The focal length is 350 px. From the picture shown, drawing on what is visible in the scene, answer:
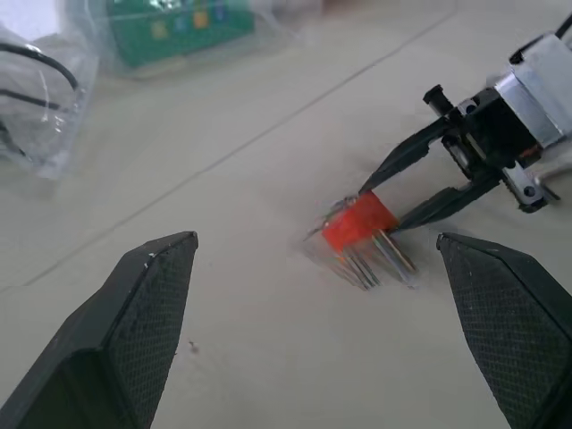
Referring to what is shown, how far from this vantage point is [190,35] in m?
0.41

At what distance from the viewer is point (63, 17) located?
347 millimetres

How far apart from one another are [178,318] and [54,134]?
11.55 inches

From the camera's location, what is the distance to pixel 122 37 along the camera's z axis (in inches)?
14.59

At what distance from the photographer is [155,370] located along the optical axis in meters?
0.07

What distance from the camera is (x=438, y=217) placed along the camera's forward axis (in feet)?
0.74

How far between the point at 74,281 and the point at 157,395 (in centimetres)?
18.4

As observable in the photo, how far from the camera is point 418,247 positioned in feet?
0.76

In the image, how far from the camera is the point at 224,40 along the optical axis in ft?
1.41

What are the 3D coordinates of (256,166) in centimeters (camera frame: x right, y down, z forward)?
(-2.5, -4.2, 29.0)

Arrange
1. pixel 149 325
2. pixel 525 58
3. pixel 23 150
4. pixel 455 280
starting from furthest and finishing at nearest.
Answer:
pixel 23 150 > pixel 525 58 > pixel 455 280 > pixel 149 325

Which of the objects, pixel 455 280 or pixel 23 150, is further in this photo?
pixel 23 150

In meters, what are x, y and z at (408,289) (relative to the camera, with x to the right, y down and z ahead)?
(0.073, 0.042, 0.211)

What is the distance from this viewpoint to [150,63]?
1.297 ft

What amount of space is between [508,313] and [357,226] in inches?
6.58

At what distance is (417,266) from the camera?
22.1cm

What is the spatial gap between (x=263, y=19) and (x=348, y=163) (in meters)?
0.26

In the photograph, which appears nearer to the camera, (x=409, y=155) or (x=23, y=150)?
(x=409, y=155)

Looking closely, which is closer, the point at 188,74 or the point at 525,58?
the point at 525,58

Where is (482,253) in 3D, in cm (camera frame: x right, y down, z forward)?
(4.4, 0.8, 8.0)

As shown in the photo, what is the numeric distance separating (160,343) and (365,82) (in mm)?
367

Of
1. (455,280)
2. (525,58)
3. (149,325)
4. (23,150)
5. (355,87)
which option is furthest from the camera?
(355,87)

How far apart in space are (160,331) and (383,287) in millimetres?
164
